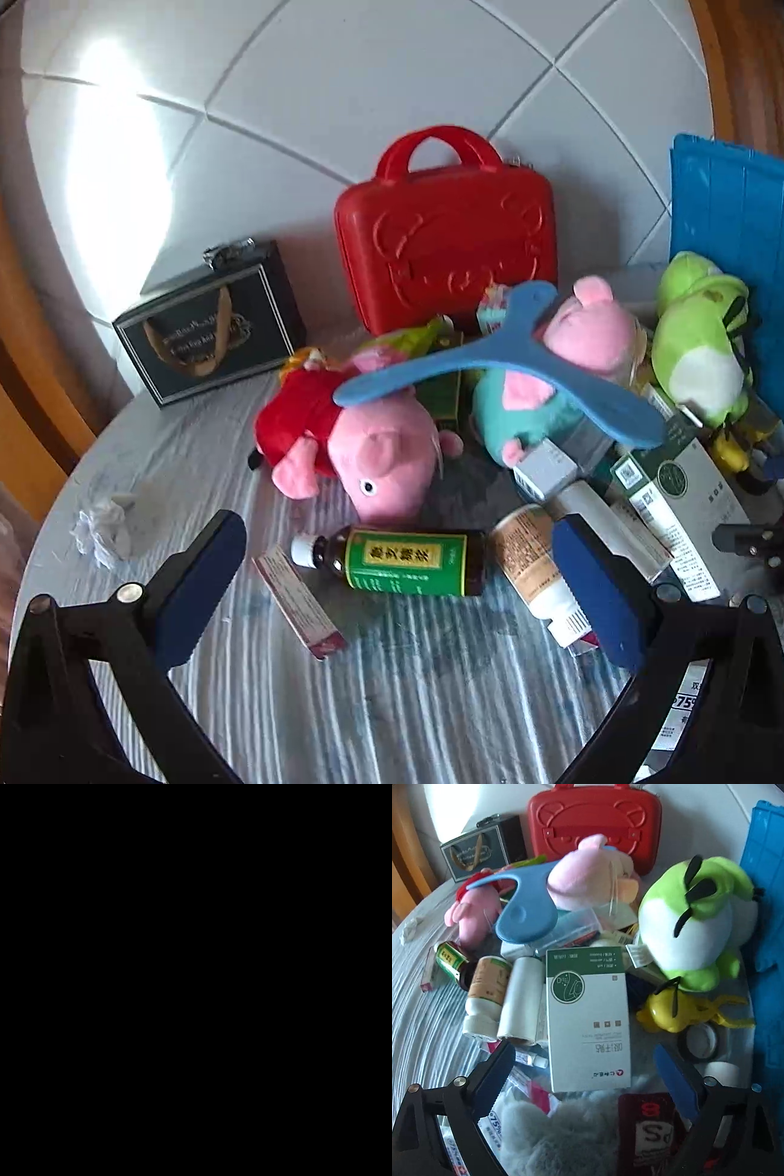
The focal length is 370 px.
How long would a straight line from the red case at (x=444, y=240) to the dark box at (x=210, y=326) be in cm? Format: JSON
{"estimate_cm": 35.0}

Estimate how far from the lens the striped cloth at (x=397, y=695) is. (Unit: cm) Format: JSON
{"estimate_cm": 19.3}

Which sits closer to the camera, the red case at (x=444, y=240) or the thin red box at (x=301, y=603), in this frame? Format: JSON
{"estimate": "thin red box"}

